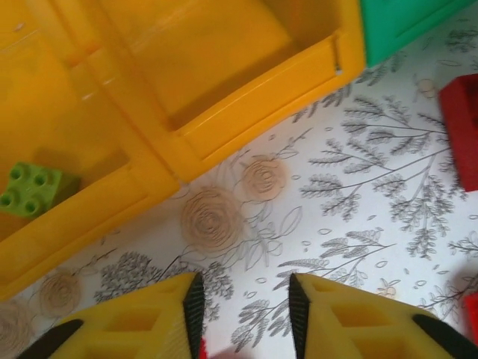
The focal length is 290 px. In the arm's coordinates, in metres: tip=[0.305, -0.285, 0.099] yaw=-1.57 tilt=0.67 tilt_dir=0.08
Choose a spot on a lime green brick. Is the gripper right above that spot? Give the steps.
Lime green brick: at (37, 188)
Spot straight below the gripper: (255, 267)
Offset right in the image ≈ -0.127 m
Offset up in the image ≈ 0.047 m
Image right, in the arm's axes = (cos(yaw), sin(yaw)) = (cos(-1.57), sin(-1.57)) = (0.001, -1.000)
Image up, in the arm's axes = (-sin(yaw), cos(yaw)) = (1.000, 0.001)
Move = offset right × image right + offset up × image up = -0.127 × (0.001, -1.000) + 0.047 × (1.000, 0.001) = (0.047, 0.127) m
New position = tip + move = (0.305, -0.285) + (0.047, 0.127) = (0.352, -0.158) m
Length of the move = √(0.047² + 0.127²) = 0.135 m
Lined up (within 0.02 m)? 0.135 ≥ 0.02, so no
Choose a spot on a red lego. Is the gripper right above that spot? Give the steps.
Red lego: at (458, 96)
Spot straight below the gripper: (255, 267)
Offset right in the image ≈ 0.118 m
Offset up in the image ≈ 0.093 m
Image right, in the arm's axes = (cos(yaw), sin(yaw)) = (cos(-1.57), sin(-1.57)) = (0.001, -1.000)
Image up, in the arm's axes = (-sin(yaw), cos(yaw)) = (1.000, 0.001)
Move = offset right × image right + offset up × image up = 0.118 × (0.001, -1.000) + 0.093 × (1.000, 0.001) = (0.093, -0.118) m
New position = tip + move = (0.305, -0.285) + (0.093, -0.118) = (0.398, -0.403) m
Length of the move = √(0.093² + (-0.118)²) = 0.150 m
Lined up (within 0.02 m)? 0.150 ≥ 0.02, so no
